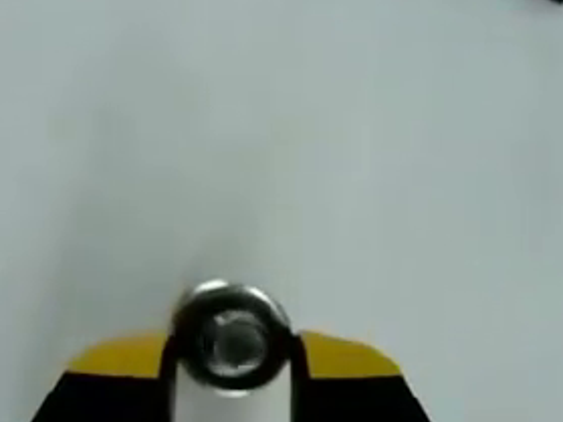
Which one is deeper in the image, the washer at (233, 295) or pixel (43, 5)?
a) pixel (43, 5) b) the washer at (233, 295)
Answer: a) pixel (43, 5)
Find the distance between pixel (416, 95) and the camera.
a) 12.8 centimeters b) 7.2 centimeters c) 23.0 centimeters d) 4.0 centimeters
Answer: c) 23.0 centimeters
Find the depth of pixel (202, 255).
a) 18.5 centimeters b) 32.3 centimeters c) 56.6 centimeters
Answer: a) 18.5 centimeters
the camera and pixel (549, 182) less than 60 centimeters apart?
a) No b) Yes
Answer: b) Yes
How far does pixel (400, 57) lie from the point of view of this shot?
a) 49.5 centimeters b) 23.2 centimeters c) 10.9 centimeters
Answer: b) 23.2 centimeters
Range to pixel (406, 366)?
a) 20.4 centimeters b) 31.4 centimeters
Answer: a) 20.4 centimeters
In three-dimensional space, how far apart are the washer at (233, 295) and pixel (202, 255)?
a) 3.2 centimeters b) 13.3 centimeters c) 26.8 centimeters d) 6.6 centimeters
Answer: d) 6.6 centimeters
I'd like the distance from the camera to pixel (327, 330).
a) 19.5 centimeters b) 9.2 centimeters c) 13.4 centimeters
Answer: a) 19.5 centimeters
